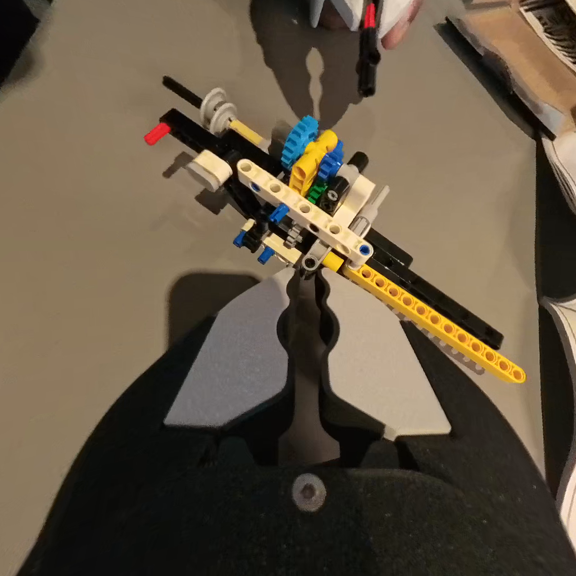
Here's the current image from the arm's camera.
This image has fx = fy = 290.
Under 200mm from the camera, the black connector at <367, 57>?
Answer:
Yes.
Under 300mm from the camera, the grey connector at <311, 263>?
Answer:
Yes.
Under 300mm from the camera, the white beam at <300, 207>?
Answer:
Yes.
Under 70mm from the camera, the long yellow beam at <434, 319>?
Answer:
No.
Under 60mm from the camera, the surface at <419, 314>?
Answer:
No.
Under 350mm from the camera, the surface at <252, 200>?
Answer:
Yes.
